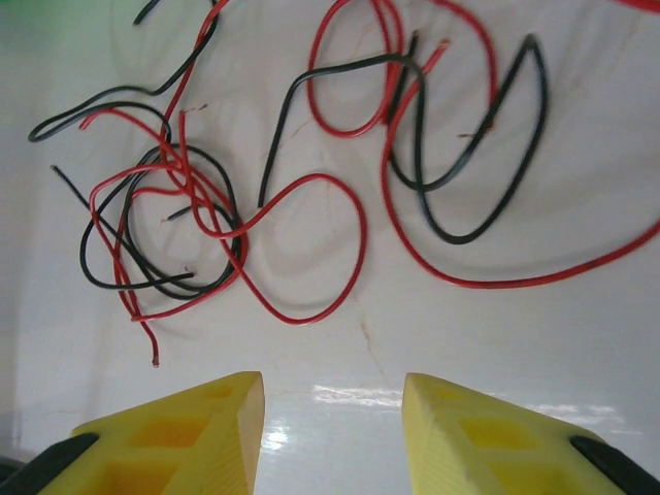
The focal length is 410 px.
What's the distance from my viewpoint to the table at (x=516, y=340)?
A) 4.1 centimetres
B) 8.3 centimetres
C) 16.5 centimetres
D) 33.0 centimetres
C
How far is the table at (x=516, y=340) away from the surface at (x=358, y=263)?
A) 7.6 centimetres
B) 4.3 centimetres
A
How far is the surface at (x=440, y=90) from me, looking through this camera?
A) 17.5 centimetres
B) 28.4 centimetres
A
